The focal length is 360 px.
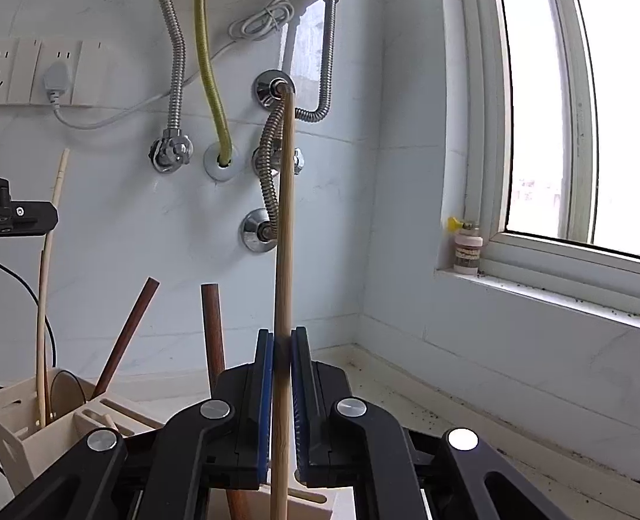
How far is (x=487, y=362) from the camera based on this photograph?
46.1 cm

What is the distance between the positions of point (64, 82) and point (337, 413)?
439mm

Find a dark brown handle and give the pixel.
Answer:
[213,333]

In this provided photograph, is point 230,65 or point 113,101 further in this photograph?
point 230,65

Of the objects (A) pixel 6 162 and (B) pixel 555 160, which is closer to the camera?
(A) pixel 6 162

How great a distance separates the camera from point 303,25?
0.486 m

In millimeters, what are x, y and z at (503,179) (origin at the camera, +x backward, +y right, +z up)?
(-511, 293, 124)

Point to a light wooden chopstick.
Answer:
(284, 210)

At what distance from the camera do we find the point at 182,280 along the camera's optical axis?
0.467m

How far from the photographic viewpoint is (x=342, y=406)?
0.080m

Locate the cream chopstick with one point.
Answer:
(43, 283)

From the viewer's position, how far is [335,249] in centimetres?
60.9

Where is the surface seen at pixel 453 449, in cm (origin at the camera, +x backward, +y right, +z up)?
(-6.6, 2.9, -4.0)

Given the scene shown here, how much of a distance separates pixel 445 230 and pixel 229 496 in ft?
1.587

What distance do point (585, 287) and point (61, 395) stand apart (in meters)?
0.585

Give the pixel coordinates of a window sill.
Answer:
(605, 292)

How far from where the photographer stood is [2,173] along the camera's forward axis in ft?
0.971

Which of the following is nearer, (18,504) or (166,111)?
(18,504)

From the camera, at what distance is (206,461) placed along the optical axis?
0.218 ft

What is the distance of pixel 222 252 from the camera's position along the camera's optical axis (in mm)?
493

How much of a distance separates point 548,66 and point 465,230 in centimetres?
31.6

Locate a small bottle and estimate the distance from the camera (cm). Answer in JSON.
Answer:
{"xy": [466, 248], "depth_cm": 51.7}
